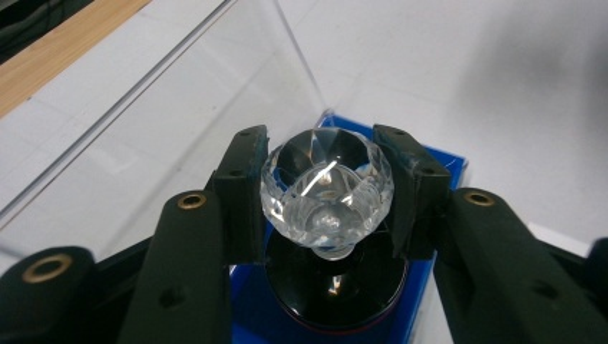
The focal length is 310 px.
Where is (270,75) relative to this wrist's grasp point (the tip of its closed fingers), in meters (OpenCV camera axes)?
(-0.031, -0.069, 0.128)

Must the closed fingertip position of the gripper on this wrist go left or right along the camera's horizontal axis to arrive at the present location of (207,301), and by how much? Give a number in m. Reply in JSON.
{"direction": "left", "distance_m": 0.020}

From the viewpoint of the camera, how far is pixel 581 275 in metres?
0.066

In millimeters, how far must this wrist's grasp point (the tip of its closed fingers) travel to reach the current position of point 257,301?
74

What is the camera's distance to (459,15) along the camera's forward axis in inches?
10.17

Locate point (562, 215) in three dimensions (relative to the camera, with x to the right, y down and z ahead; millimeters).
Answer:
(138, 23, 164)

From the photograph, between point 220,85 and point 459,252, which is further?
point 220,85

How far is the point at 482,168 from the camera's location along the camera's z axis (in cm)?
18.2

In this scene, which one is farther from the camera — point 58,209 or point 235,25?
point 235,25

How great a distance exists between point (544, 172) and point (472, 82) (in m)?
0.078

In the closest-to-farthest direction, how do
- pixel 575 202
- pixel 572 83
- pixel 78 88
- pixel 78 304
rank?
1. pixel 78 304
2. pixel 575 202
3. pixel 572 83
4. pixel 78 88

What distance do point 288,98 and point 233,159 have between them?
144 mm

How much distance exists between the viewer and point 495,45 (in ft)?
0.775

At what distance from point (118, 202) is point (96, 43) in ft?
0.664

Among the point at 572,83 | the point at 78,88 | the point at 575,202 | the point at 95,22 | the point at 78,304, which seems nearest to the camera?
the point at 78,304

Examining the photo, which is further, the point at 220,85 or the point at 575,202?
the point at 220,85

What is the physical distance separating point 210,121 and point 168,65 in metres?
0.075

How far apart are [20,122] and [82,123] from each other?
4.9 cm

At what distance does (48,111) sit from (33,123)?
0.013 metres

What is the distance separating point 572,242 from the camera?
0.157m

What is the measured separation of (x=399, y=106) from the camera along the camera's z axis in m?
0.211

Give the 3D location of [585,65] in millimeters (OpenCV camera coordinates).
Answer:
(199, -76, 219)

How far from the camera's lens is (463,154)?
7.40 inches

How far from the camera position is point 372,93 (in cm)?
21.9

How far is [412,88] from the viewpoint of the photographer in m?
0.219

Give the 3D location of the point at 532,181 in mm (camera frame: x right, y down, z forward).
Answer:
(130, 5, 176)

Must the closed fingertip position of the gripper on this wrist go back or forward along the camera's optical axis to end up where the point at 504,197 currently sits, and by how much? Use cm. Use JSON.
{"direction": "forward", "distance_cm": 6.4}
